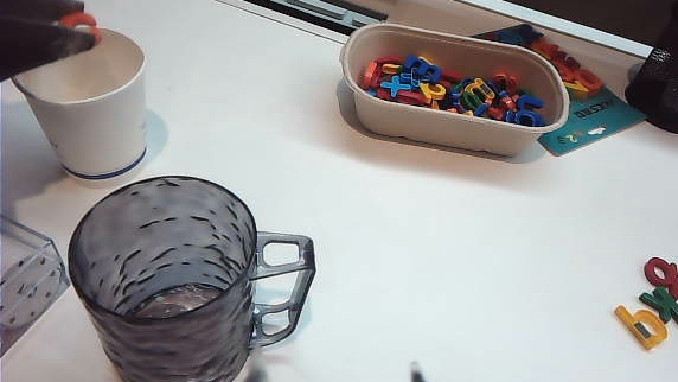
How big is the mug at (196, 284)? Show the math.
Real size ≈ 10.6 cm
Endpoints: (120, 189), (248, 349)
Size in the image = √((248 - 120)² + (349 - 189)²) = 205 px
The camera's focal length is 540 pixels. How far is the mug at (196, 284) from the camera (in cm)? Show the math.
Distance = focal length × real size / size in the image = 540 × 10.6 / 205 = 27.9 cm
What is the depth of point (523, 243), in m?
0.395
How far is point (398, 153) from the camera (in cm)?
43.9
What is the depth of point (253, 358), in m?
0.304
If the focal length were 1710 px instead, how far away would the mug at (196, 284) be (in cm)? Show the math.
Distance = focal length × real size / size in the image = 1710 × 10.6 / 205 = 88.4 cm
